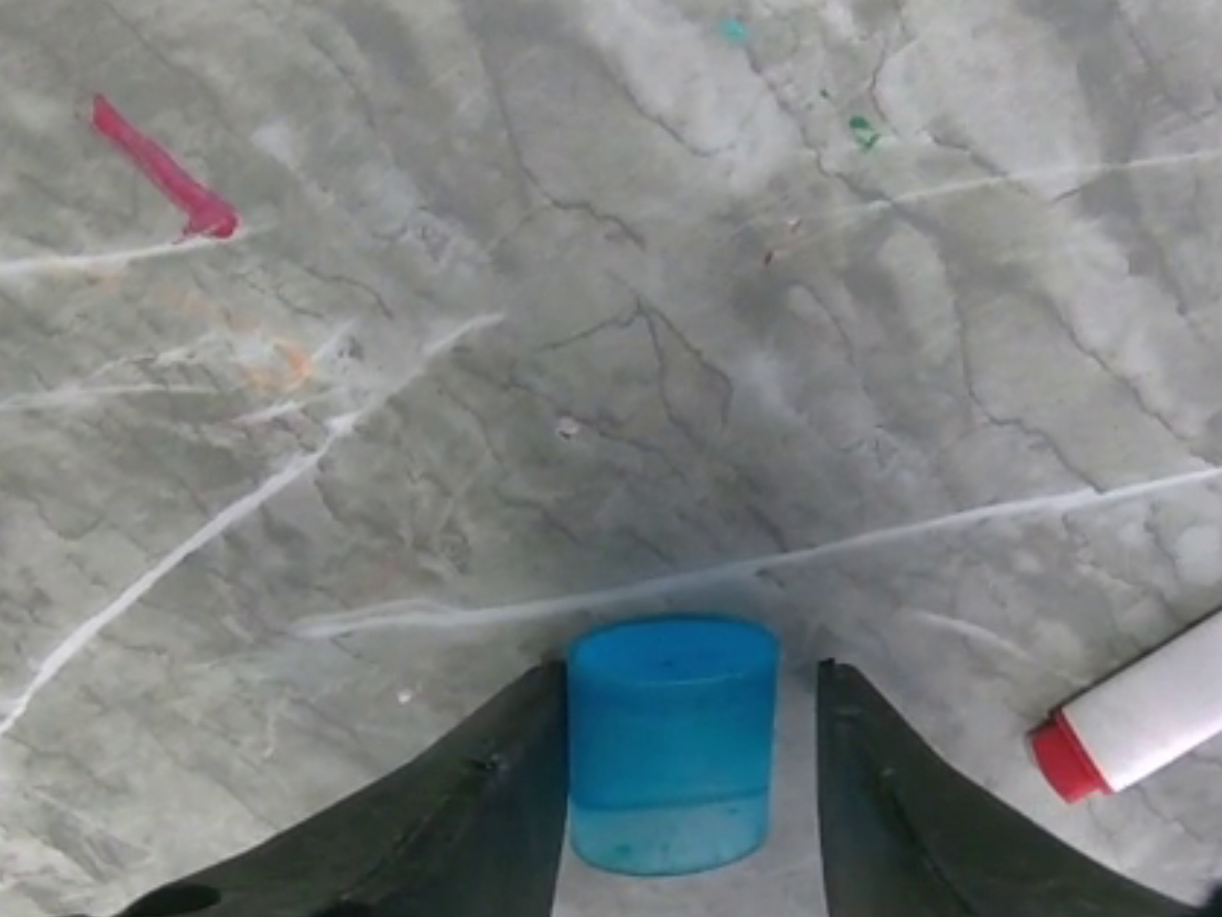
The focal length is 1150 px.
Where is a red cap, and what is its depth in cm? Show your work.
Location: (1072, 772)
Edges: (1042, 726), (1085, 795)
Size in pixels = √((1085 - 1042)² + (795 - 726)²) = 81 px
True size ≈ 1.1 cm
Depth = focal length × true size / size in pixels = 1150 × 1.1 / 81 = 15.6 cm
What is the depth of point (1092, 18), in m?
0.114
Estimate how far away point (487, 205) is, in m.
0.118
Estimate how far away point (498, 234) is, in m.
0.120
